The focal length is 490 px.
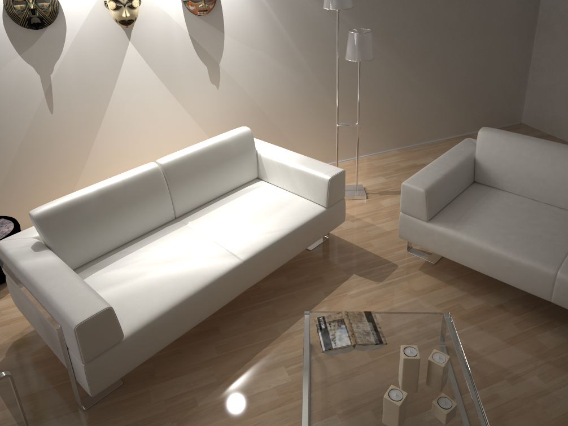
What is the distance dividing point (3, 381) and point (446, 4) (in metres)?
4.13

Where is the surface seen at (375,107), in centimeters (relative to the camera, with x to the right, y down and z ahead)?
(82, -94, 434)

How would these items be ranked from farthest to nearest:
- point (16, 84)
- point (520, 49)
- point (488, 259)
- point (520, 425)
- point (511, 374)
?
1. point (520, 49)
2. point (16, 84)
3. point (488, 259)
4. point (511, 374)
5. point (520, 425)

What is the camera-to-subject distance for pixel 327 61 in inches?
156

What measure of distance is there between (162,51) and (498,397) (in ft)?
9.50

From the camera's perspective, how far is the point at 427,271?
10.3 ft

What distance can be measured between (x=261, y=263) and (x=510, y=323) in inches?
53.7

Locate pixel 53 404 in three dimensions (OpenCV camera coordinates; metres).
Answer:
(-1.06, 0.87, 2.45)

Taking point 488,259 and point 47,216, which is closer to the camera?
point 47,216

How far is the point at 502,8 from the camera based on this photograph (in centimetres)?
434

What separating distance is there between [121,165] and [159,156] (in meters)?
0.29

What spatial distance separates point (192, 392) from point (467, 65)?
370cm

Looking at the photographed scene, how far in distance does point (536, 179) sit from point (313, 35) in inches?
76.3

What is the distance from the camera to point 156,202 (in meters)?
2.88

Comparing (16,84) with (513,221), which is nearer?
(513,221)

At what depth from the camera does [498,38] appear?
4491 mm

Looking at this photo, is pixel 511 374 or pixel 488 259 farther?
pixel 488 259

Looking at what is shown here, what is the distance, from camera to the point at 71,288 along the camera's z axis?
2.22 meters

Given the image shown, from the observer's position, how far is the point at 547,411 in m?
2.32

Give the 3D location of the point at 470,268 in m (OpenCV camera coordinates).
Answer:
(1.15, 0.33, 3.15)

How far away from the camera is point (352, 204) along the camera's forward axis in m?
3.85

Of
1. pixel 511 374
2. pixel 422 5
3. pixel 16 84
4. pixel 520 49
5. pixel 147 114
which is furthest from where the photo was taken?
pixel 520 49

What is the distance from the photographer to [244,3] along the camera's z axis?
11.4 ft
